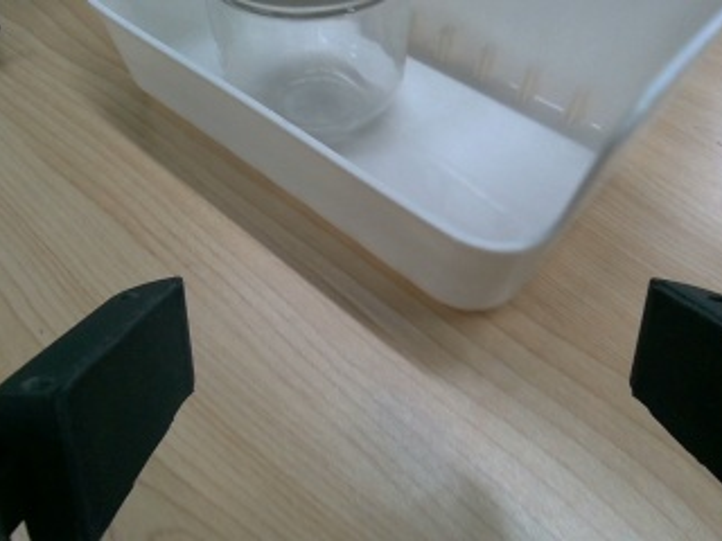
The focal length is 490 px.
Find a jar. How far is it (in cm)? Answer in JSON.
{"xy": [312, 52], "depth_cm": 17.8}
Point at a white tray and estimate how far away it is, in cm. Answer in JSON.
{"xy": [456, 185], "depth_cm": 21.2}
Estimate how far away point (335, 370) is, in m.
0.166
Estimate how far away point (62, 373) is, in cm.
6.1
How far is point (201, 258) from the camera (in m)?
0.192
